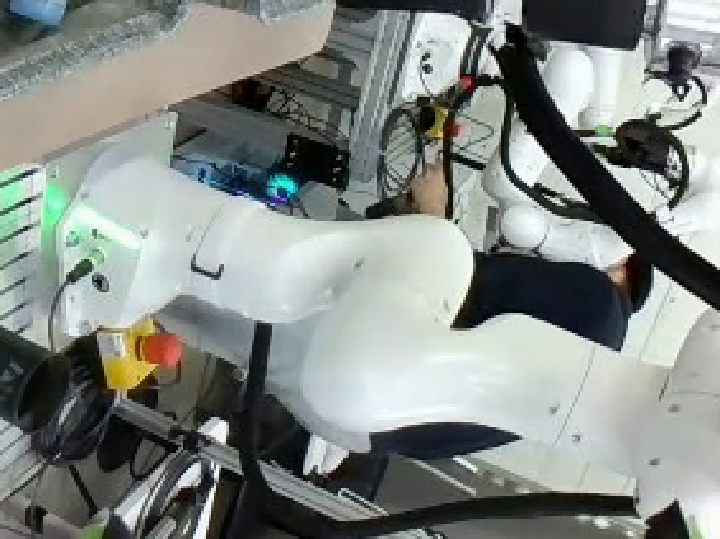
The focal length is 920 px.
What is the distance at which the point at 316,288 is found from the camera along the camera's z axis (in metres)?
0.872

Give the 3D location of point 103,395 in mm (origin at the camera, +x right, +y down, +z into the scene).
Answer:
(-305, 149, 1062)

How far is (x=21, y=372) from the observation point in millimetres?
808

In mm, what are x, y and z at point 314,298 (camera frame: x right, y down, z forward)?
(-43, 28, 876)

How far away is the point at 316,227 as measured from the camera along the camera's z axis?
0.900 metres

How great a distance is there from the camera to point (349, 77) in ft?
6.945

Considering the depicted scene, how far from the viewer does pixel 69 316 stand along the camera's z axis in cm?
96.1

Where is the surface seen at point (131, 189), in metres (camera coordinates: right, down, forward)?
(-0.230, -0.082, 0.908)

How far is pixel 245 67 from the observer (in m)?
0.856

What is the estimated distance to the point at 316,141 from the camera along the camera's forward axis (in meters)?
2.111

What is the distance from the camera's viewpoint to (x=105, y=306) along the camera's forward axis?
3.114ft

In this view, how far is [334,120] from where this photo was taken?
215.4 cm

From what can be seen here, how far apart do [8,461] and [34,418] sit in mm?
201

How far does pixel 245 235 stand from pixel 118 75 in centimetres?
26.6
